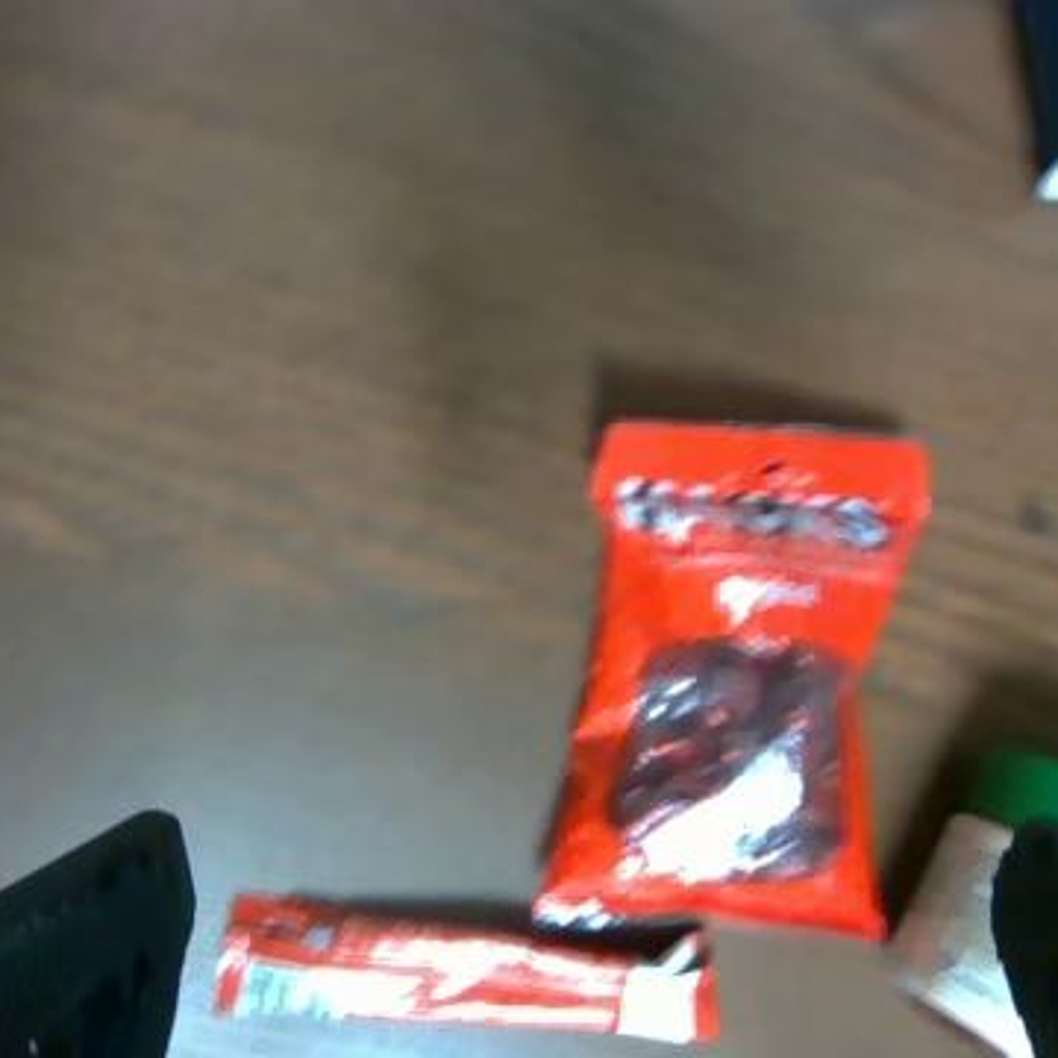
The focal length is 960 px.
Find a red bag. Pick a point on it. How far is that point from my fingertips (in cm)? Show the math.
Where the fingertips would meet: pixel (577, 867), depth ~ 9.5 cm
Red bag: pixel (765, 515), depth ~ 30.0 cm
Forward = object depth - fingertip depth = 30.0 - 9.5 = 20.5 cm
Right of the fingertips ~ 5.7 cm
Down from the fingertips ~ -3.8 cm
Total distance = sqrt(forward**2 + right**2 + down**2) = sqrt(20.5**2 + 5.7**2 + (-3.8)**2) = 21.6 cm
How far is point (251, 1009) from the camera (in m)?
0.282
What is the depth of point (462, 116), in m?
0.322
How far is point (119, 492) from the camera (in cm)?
29.1
